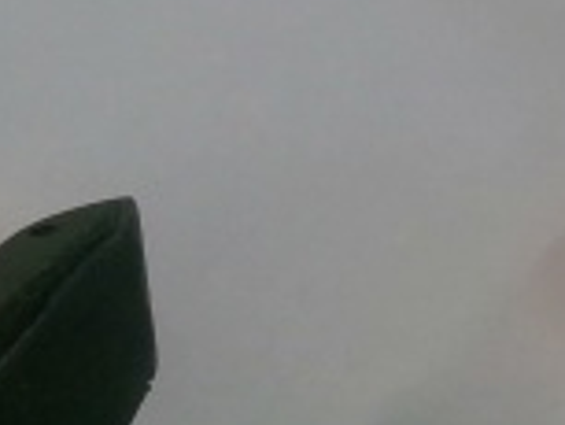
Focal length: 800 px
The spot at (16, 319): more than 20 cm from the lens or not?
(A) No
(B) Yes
(A) No
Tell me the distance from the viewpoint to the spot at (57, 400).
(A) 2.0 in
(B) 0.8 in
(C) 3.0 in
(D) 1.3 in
(C) 3.0 in
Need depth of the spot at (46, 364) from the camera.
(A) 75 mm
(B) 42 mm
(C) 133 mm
(A) 75 mm
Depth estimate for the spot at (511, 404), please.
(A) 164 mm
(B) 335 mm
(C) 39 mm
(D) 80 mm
(A) 164 mm
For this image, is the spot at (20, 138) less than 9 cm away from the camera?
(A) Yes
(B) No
(B) No
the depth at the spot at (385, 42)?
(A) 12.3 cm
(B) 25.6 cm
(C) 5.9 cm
(B) 25.6 cm
